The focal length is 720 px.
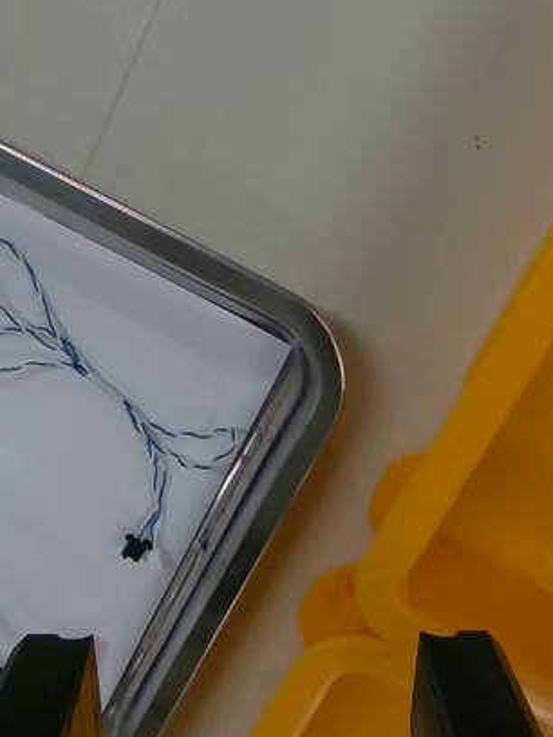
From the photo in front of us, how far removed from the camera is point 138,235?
26.4 cm

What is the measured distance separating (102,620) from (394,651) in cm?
15.0

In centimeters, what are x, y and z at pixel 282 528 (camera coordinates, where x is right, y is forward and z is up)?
(0.3, 32.3, -7.0)

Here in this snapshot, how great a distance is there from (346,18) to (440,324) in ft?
0.418

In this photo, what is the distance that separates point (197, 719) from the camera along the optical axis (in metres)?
0.351

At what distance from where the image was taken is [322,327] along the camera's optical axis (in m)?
0.266

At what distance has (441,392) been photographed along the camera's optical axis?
30.2cm

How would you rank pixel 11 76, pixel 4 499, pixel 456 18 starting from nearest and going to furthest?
pixel 456 18 → pixel 11 76 → pixel 4 499

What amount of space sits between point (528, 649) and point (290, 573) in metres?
0.105

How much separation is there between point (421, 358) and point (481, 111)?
0.334ft

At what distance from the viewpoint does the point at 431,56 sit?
26.9 cm

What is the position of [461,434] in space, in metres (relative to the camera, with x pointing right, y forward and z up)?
(0.060, 0.235, -0.021)

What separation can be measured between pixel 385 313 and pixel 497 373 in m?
0.076

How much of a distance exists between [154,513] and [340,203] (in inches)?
6.28

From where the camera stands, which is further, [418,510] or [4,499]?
[4,499]

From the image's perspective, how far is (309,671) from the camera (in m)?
0.262

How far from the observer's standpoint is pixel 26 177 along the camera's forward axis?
265 mm

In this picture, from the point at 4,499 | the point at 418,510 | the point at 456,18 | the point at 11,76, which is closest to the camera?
the point at 418,510

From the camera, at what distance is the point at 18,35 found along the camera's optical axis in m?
0.282

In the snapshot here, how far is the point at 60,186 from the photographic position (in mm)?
265

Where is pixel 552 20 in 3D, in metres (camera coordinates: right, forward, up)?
(0.105, 0.262, 0.132)

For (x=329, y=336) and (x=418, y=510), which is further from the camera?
(x=329, y=336)
